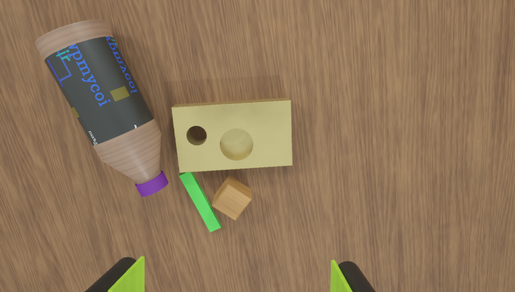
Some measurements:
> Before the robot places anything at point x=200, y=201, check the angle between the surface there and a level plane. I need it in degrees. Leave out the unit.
0
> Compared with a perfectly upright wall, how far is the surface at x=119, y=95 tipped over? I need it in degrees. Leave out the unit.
46
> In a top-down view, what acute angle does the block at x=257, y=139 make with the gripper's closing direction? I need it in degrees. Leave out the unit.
3
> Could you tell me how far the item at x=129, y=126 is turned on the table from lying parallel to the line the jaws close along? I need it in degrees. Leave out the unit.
68
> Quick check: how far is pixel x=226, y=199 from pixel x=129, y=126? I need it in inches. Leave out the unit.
5
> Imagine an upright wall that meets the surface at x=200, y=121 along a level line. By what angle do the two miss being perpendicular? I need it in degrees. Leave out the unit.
0
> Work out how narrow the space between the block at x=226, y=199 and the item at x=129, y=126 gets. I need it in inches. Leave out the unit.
2
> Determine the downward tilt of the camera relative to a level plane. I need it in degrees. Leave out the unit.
74
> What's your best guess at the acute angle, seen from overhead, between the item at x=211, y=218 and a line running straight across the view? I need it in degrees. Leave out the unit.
66
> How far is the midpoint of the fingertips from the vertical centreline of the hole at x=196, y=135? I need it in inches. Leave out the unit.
2
